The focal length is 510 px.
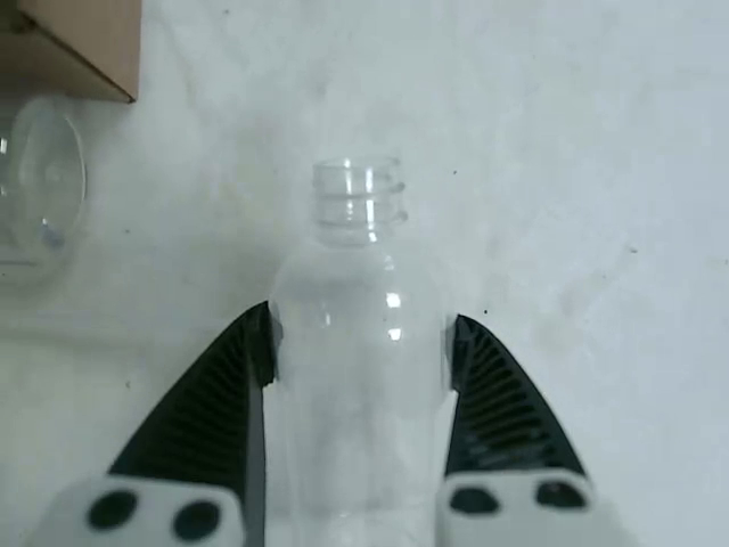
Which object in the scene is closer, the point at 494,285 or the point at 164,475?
the point at 164,475

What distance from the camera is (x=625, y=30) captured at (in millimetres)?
163

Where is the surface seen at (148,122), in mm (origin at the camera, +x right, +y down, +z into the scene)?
(-65, -43, 148)

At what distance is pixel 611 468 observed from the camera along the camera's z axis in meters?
0.170

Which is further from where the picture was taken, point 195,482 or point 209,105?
point 209,105

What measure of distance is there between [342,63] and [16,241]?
0.106m

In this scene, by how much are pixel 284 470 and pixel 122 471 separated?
0.247ft

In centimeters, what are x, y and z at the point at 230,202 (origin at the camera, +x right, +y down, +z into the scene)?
(-4.3, -2.1, 15.1)

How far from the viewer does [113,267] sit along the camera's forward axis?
149 millimetres

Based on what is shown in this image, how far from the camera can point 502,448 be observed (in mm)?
91

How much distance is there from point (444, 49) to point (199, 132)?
0.254ft

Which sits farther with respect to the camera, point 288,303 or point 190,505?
point 288,303

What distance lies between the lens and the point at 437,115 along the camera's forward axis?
15.7cm

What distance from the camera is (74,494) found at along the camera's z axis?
0.077 m

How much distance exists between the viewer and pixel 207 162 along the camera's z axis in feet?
0.493

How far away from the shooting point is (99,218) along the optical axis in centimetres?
14.8

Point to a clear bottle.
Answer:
(362, 343)

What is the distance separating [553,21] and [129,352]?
16.3cm
